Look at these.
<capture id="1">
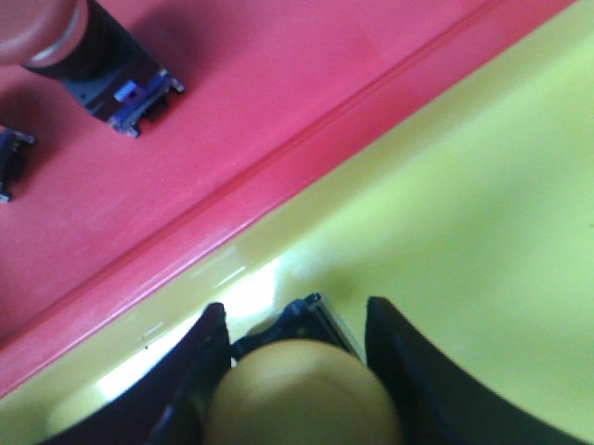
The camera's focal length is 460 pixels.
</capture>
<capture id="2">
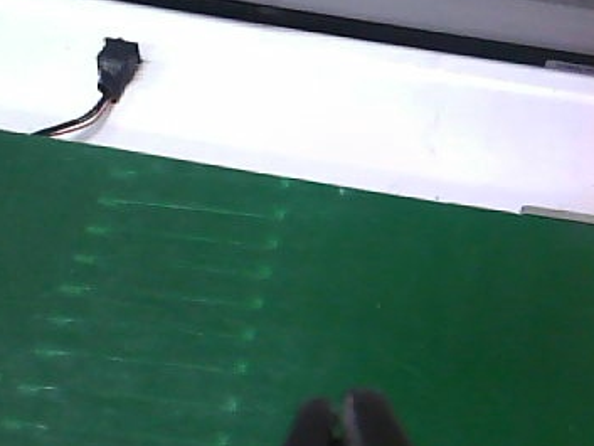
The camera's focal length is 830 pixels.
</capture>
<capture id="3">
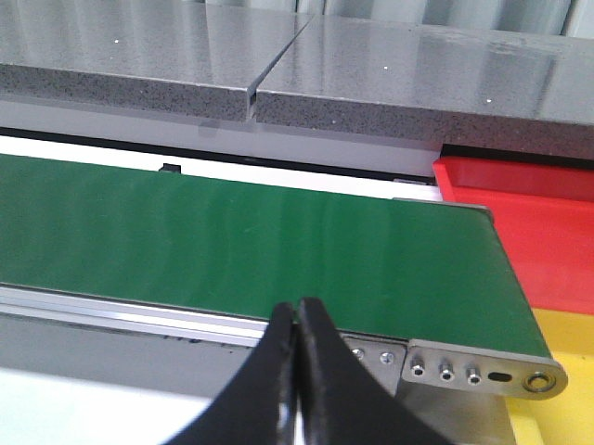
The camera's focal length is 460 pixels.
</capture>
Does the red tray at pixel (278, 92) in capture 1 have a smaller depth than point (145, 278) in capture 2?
Yes.

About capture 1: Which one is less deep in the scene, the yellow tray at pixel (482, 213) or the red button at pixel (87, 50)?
The red button.

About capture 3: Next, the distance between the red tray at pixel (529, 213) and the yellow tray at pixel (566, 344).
20.2 centimetres.

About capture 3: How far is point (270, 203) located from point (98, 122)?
32.7 centimetres.

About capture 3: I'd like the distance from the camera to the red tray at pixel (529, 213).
49.6 centimetres.

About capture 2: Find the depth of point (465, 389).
31.0 centimetres.

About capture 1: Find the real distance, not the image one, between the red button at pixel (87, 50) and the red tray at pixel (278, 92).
7.4 centimetres.

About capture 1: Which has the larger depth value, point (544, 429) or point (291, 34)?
Point (291, 34).

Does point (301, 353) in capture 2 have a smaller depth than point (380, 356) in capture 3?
No.

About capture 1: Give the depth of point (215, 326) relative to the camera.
9.8 centimetres.

